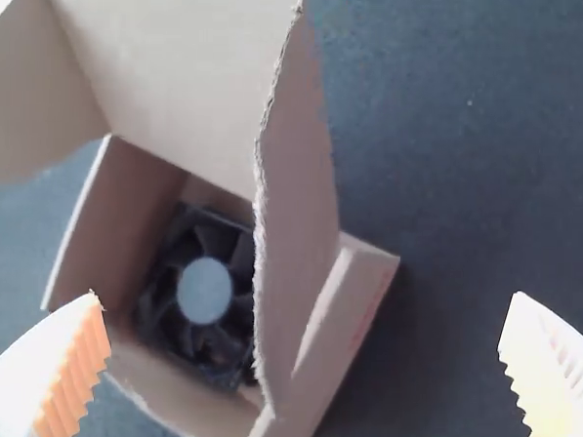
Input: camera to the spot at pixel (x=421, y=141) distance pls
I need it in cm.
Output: 31.8
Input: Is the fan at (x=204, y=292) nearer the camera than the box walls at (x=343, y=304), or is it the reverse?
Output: box walls
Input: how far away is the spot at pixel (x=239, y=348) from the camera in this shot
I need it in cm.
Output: 31.8
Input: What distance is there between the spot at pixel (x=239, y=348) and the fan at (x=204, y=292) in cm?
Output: 4.2
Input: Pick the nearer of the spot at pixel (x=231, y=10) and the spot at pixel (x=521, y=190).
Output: spot at pixel (x=231, y=10)
